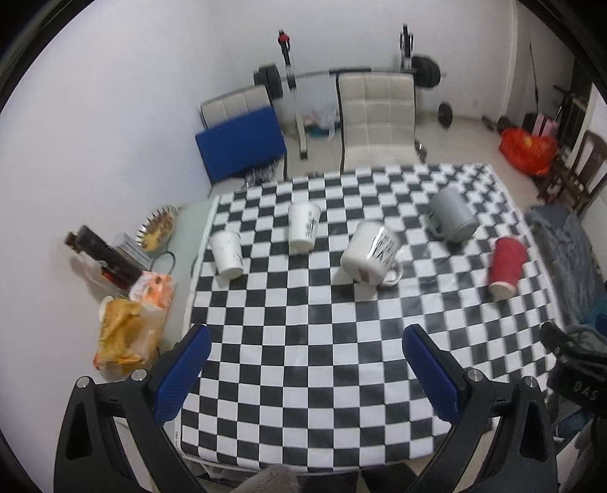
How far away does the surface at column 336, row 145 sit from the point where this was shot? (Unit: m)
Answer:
1.960 m
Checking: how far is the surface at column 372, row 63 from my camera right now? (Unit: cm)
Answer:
154.2 cm
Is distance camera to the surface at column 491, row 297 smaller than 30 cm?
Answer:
no
